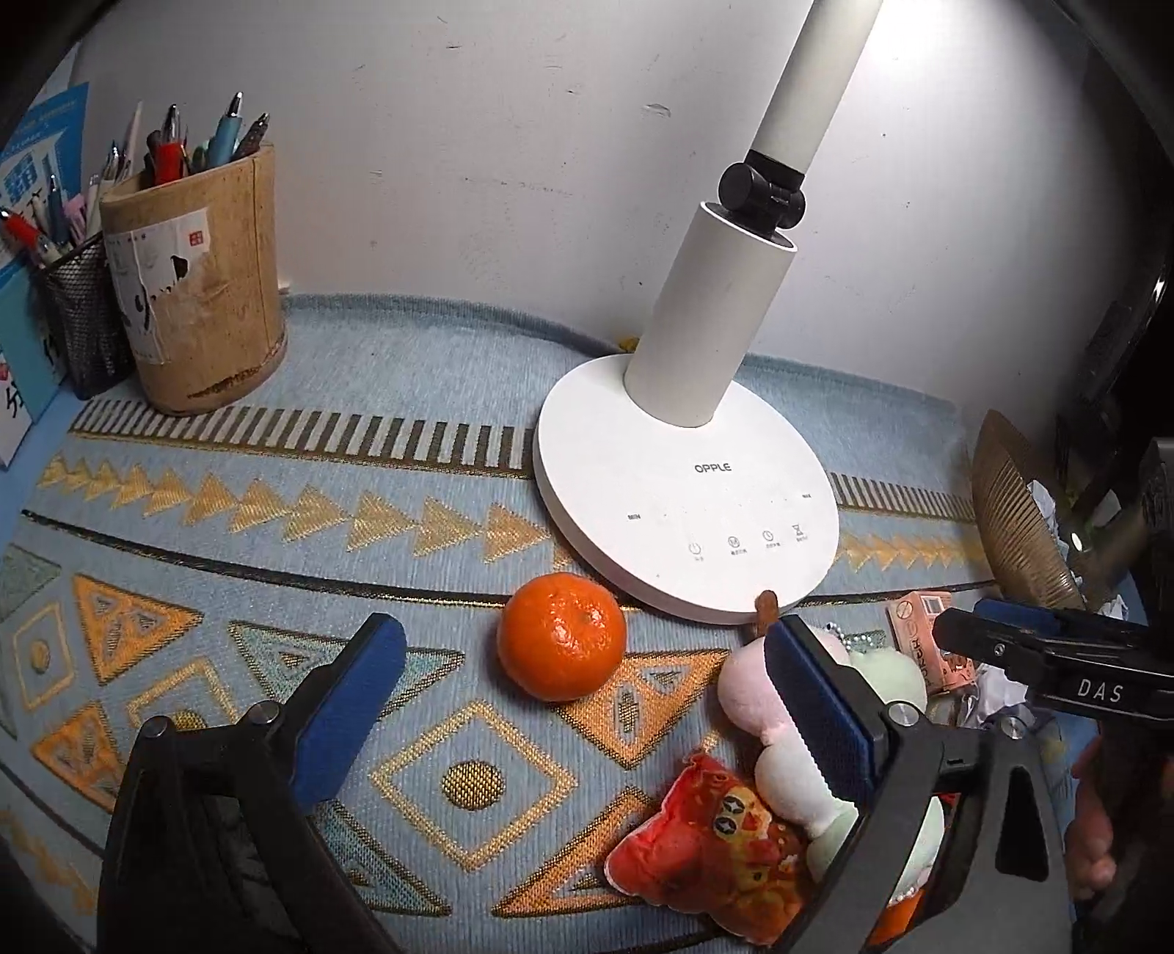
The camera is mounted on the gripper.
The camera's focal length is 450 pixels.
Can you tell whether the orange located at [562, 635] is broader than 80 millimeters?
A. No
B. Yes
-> A. No
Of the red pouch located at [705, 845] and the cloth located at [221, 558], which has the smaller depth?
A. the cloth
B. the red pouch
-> B. the red pouch
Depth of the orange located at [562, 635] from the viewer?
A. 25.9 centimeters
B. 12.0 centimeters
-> B. 12.0 centimeters
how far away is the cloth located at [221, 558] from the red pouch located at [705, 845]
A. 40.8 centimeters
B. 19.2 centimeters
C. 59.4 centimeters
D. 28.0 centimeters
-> B. 19.2 centimeters
